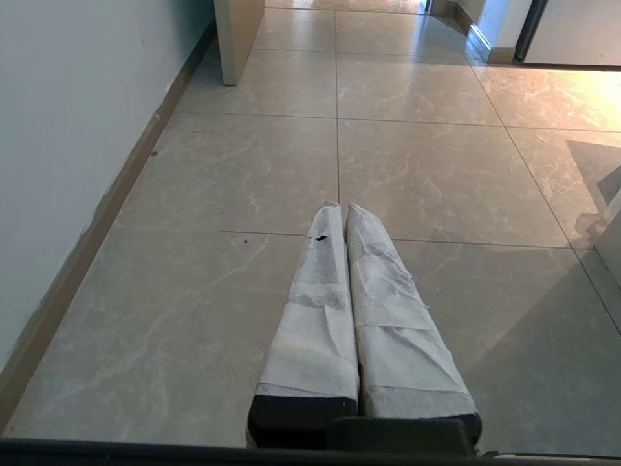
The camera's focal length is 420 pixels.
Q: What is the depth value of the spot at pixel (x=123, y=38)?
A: 1.14 meters or so.
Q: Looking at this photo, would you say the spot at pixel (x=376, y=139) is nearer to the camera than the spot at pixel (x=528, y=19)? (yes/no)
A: Yes.
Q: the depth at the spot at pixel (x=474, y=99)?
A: 1.67 meters from the camera.
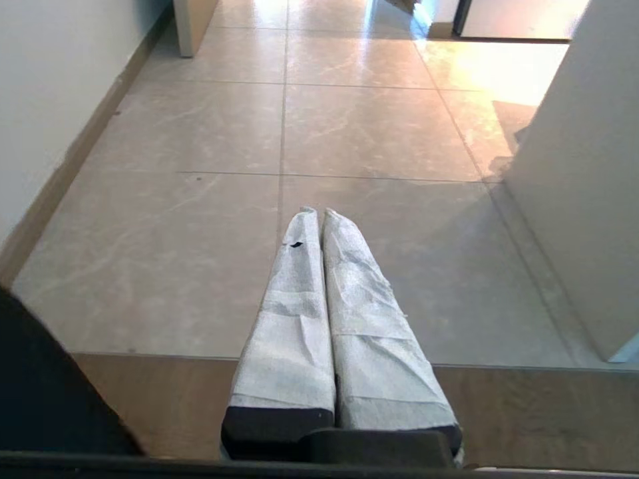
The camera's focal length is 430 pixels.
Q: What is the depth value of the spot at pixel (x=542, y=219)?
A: 1.15 meters or so.
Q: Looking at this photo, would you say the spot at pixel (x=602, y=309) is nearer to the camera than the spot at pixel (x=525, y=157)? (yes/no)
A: Yes.
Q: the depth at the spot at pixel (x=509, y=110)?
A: 1.68 meters from the camera.
